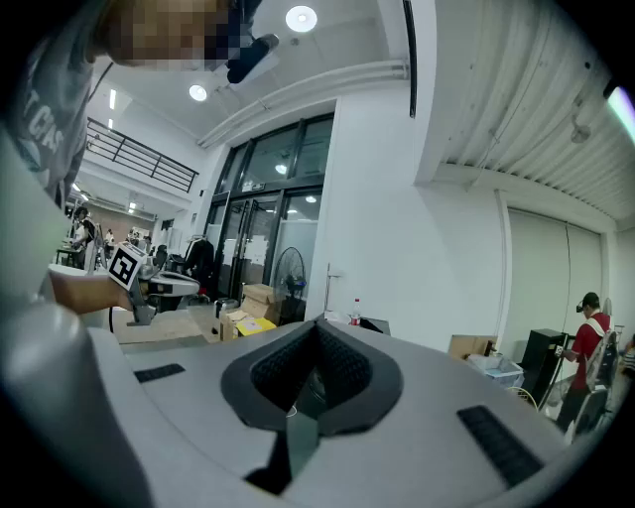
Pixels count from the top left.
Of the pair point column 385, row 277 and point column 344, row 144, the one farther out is point column 344, row 144.
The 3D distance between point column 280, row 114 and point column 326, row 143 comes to 1.6 meters.
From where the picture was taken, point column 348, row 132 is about 2.0 meters away.
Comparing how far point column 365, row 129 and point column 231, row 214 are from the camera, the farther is point column 231, row 214.
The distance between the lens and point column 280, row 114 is 2.9 meters.
